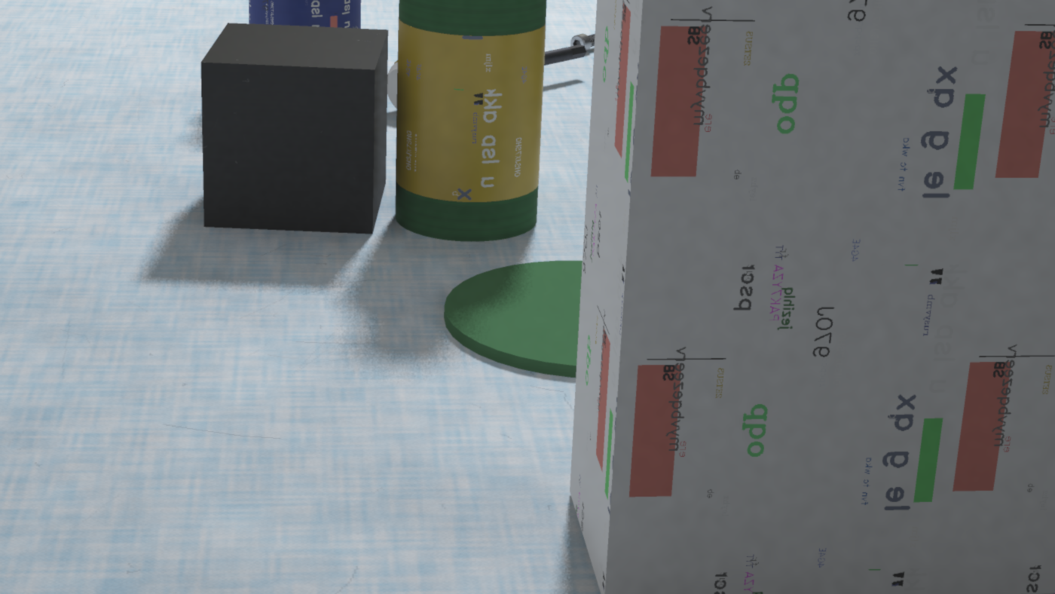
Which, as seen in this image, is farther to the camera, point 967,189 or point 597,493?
point 597,493

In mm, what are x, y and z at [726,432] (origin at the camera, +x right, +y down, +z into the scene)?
(46, 31, 439)

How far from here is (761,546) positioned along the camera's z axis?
0.451 m

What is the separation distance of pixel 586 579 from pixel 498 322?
156 mm

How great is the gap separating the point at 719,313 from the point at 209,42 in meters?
0.571

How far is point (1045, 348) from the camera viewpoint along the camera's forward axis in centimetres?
44.1

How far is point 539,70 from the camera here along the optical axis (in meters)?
0.683

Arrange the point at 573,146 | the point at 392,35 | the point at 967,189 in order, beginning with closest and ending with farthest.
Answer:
the point at 967,189 < the point at 573,146 < the point at 392,35

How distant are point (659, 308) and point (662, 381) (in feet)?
0.059

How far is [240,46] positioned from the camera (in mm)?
693

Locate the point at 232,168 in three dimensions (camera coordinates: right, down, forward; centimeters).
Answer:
(-10.5, -4.6, 68.3)

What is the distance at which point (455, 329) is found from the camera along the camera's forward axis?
0.601 m

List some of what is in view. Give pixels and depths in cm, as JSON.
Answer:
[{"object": "cube", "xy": [295, 128], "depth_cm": 67.8}]

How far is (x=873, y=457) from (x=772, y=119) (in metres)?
0.087

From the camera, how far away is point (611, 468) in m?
0.441

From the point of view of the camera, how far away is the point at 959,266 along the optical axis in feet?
1.414

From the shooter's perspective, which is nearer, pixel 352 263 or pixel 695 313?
pixel 695 313

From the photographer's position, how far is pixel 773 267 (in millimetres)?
426
